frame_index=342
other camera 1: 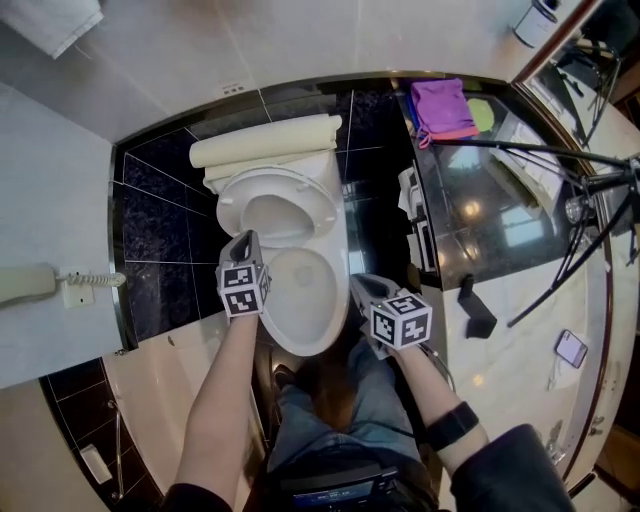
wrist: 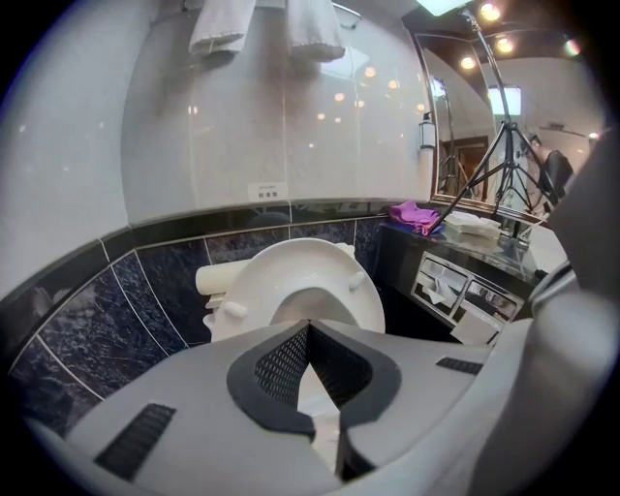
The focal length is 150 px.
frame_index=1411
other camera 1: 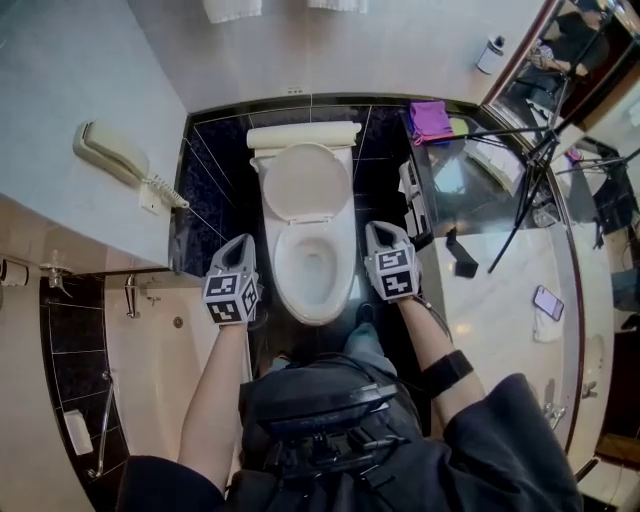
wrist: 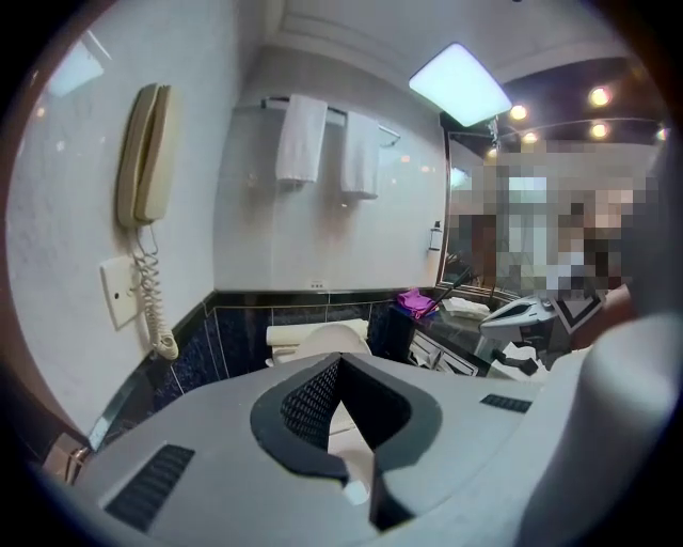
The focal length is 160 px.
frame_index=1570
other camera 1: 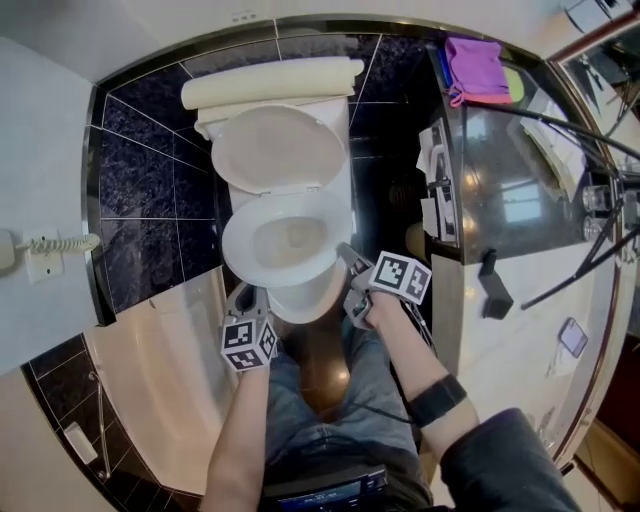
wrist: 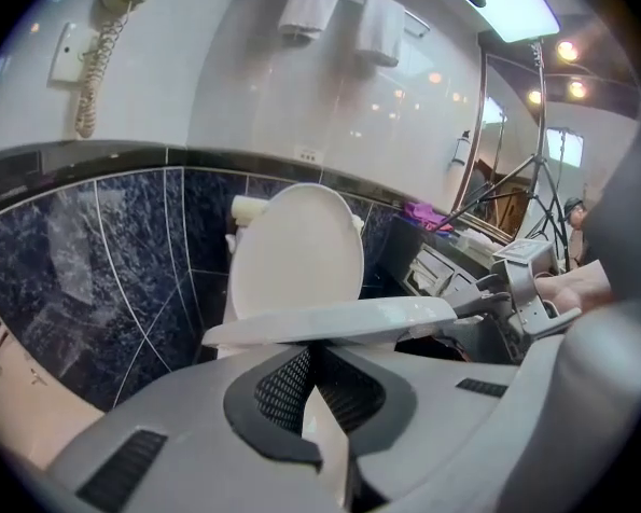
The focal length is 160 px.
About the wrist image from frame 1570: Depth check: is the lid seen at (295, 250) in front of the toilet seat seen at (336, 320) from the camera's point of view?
No

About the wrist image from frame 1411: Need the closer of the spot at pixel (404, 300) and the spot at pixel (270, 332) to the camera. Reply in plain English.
When the spot at pixel (404, 300) and the spot at pixel (270, 332) are compared by distance to the camera, the closer is the spot at pixel (270, 332).

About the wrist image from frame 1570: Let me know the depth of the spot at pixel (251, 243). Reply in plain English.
Looking through the camera, the spot at pixel (251, 243) is about 35.7 cm away.

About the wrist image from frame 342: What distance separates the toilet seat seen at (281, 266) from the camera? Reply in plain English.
The distance from the camera to the toilet seat seen at (281, 266) is 21.8 cm.

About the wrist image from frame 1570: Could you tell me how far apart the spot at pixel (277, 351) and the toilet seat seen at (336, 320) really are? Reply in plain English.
The spot at pixel (277, 351) and the toilet seat seen at (336, 320) sit about 3.8 cm from each other.

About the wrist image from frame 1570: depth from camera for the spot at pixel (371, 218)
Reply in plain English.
The distance between the lens and the spot at pixel (371, 218) is 63.8 cm.

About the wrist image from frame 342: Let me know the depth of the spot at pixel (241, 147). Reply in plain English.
The camera is separated from the spot at pixel (241, 147) by 29.8 cm.

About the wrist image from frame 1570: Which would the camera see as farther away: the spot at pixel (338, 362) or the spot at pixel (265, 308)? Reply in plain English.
Depth comparison of the spot at pixel (338, 362) and the spot at pixel (265, 308): the farther is the spot at pixel (265, 308).

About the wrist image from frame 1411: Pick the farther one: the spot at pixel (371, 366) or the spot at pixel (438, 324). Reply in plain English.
Given the spot at pixel (371, 366) and the spot at pixel (438, 324), the farther one from the lens is the spot at pixel (438, 324).

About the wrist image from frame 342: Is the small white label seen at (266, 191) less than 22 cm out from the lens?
No

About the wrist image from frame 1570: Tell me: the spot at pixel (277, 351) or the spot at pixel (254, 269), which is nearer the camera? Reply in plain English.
Of the spot at pixel (277, 351) and the spot at pixel (254, 269), the camera is closer to the spot at pixel (277, 351).

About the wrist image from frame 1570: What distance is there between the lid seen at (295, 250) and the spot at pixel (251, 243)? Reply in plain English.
A straight line from the lid seen at (295, 250) to the spot at pixel (251, 243) would be 10.8 cm long.

